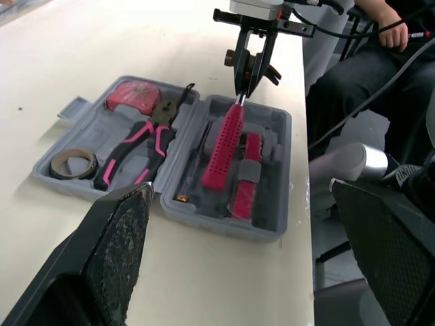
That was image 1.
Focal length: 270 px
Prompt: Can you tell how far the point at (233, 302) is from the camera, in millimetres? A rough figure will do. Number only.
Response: 209

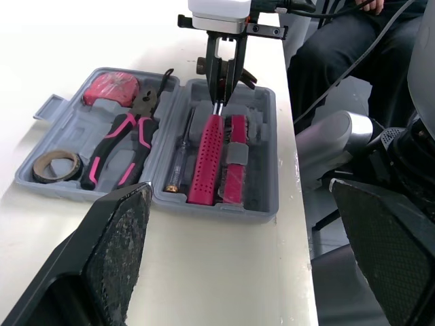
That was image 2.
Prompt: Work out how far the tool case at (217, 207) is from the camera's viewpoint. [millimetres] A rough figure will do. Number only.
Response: 243

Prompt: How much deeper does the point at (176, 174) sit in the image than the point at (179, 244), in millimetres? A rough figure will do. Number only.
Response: 37

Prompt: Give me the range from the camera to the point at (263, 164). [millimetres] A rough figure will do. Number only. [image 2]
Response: 279

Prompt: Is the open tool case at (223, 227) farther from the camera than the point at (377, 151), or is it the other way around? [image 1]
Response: point at (377, 151)

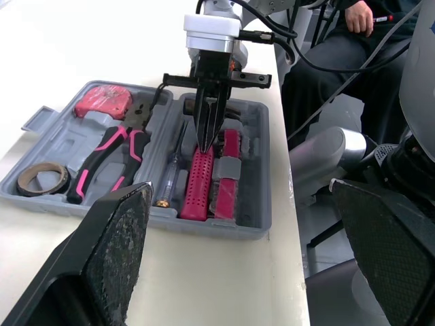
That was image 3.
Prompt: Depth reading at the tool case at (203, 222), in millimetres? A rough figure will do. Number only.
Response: 232

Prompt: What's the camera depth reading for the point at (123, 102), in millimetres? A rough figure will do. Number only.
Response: 323

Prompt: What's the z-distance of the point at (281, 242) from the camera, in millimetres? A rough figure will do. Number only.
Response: 239

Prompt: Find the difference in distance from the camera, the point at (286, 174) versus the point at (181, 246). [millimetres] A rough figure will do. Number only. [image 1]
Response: 50

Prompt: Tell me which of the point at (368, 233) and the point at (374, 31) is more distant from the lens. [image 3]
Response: point at (374, 31)

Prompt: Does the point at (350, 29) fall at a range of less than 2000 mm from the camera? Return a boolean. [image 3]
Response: True

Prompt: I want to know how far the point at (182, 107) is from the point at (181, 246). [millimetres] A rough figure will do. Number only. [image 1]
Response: 178

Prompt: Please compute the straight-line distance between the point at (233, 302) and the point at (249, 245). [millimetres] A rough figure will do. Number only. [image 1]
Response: 49

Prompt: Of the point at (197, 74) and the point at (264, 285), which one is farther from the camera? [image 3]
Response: point at (197, 74)

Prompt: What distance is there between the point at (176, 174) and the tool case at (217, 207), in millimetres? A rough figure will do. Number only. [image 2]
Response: 55

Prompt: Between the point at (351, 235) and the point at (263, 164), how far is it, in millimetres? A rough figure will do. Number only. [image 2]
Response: 190

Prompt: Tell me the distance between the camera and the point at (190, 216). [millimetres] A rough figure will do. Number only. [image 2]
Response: 245

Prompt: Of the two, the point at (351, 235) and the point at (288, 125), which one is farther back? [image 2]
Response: point at (288, 125)

